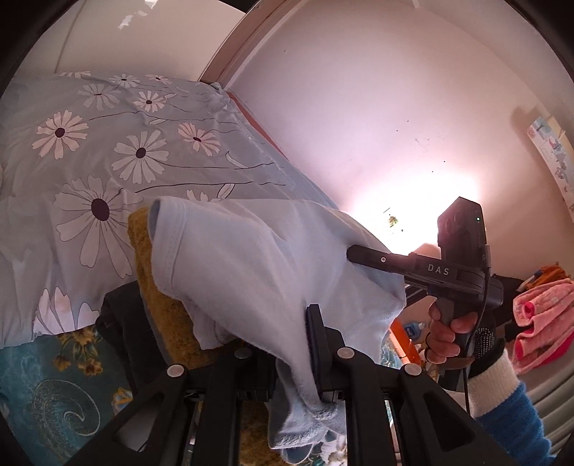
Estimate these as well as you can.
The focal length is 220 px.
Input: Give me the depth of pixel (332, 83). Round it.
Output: 168 centimetres
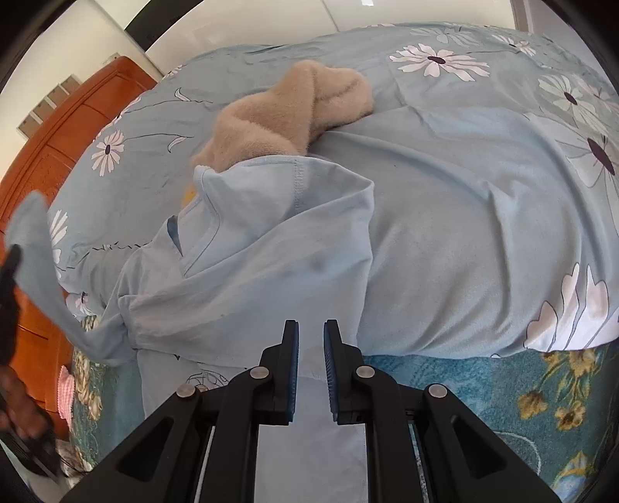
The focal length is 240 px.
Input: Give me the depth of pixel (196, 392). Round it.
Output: 7 centimetres
